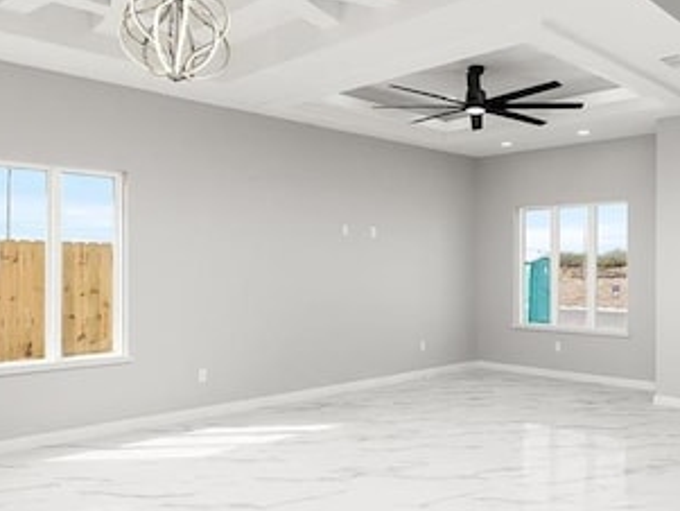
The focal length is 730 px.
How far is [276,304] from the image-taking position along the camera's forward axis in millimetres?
7451

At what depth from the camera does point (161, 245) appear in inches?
260

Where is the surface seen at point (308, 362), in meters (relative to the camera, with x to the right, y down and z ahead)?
(-0.30, 1.13, 7.72)

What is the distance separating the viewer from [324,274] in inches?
312

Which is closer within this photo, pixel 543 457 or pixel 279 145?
pixel 543 457

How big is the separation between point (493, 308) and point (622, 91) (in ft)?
12.0

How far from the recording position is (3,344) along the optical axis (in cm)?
587

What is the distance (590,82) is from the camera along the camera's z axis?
6.82 meters

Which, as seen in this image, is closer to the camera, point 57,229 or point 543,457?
point 543,457

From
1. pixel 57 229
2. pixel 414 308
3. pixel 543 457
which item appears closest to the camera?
pixel 543 457

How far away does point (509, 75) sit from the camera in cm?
691

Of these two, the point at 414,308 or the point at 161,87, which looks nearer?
the point at 161,87

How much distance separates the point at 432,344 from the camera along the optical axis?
918 centimetres

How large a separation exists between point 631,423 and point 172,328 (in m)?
4.15

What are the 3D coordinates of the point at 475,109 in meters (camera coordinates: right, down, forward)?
(1.20, -1.27, 6.26)

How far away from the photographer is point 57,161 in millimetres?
6052

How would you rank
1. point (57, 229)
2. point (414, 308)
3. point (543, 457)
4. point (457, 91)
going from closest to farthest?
point (543, 457) → point (57, 229) → point (457, 91) → point (414, 308)

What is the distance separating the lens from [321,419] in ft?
21.7

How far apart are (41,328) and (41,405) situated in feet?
1.99

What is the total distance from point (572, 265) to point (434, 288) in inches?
69.5

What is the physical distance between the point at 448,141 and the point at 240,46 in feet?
11.3

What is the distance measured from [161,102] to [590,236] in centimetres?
511

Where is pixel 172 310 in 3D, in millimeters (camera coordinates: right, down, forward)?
(-1446, 496, 6680)
